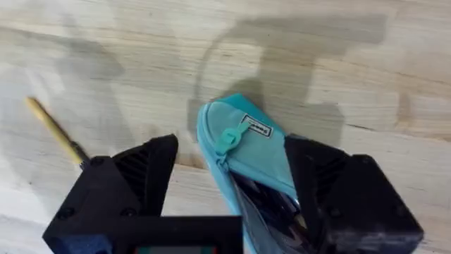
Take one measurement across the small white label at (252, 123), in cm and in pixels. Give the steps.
Actual size ≈ 3.4 cm
Endpoints: (242, 118), (271, 134)
Apparent size = √((271 - 242)² + (134 - 118)²) = 33 px
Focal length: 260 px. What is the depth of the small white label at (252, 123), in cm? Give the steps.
Depth = focal length · actual size / apparent size = 260 · 3.4 / 33 = 26.8 cm
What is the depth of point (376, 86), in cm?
28.5
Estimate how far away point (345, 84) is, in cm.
28.9
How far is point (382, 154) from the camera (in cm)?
29.9
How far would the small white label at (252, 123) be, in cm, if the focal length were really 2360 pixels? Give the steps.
Depth = focal length · actual size / apparent size = 2360 · 3.4 / 33 = 243.2 cm
